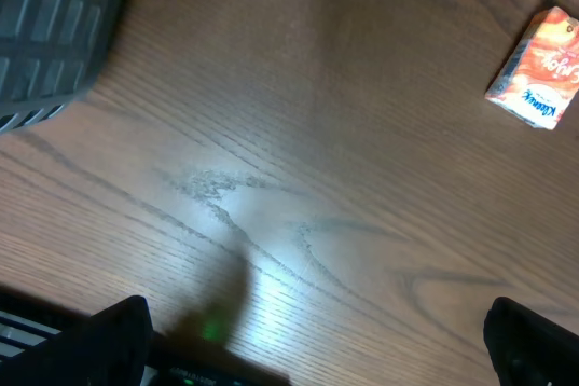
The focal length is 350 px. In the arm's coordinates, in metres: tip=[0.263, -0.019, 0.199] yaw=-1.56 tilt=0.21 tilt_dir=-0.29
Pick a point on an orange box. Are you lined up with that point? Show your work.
Orange box: at (543, 73)
Going straight down, the gripper lands at: (300, 167)
Error right in the picture: about 0.178 m
Error up in the picture: about 0.078 m
Picture right, in the arm's axes = (cos(yaw), sin(yaw)) = (cos(-1.56), sin(-1.56)) = (0.011, -1.000)
Picture up, in the arm's axes = (-sin(yaw), cos(yaw)) = (1.000, 0.011)
Move = error right * picture right + error up * picture up = 0.178 * (0.011, -1.000) + 0.078 * (1.000, 0.011) = (0.080, -0.177) m
Target = tip + move = (0.263, -0.019) + (0.080, -0.177) = (0.343, -0.196) m
Distance to move = sqrt(0.080^2 + (-0.177)^2) = 0.194 m
Lined up (within 0.02 m)? 0.194 >= 0.02, so no
